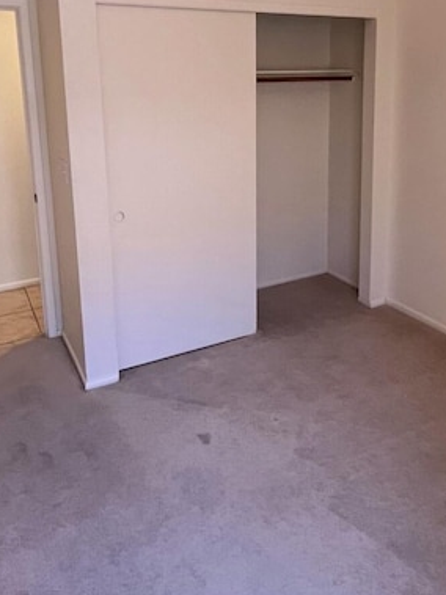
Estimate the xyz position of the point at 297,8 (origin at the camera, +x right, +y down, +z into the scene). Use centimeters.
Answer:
(44, -170, 305)

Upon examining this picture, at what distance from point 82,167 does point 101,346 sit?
0.98 metres

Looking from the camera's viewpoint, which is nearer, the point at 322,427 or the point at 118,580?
the point at 118,580

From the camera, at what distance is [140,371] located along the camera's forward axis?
3.45m

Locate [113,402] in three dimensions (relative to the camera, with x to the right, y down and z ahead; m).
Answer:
(-0.55, 0.50, 3.16)

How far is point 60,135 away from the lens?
296cm

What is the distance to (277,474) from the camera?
2.63 metres

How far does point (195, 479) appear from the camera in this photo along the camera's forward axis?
263cm

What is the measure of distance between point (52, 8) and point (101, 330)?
168 centimetres

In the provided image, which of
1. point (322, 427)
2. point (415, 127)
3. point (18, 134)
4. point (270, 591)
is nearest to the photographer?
point (270, 591)

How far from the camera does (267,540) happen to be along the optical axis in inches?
91.4

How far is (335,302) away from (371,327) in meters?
0.44

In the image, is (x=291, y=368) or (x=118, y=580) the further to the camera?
(x=291, y=368)

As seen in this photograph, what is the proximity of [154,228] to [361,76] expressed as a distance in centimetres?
191

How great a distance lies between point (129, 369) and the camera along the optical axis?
3.46 m

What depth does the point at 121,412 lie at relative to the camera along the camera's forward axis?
3.09 metres

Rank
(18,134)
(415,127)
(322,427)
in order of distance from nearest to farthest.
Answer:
1. (322,427)
2. (415,127)
3. (18,134)

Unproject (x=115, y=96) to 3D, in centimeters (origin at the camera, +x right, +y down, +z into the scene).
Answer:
(-56, -105, 283)

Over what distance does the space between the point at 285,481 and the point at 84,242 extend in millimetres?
1478

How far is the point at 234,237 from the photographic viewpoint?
138 inches

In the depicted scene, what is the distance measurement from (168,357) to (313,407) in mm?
953

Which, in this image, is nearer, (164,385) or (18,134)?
(164,385)

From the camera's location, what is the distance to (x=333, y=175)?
14.3 feet
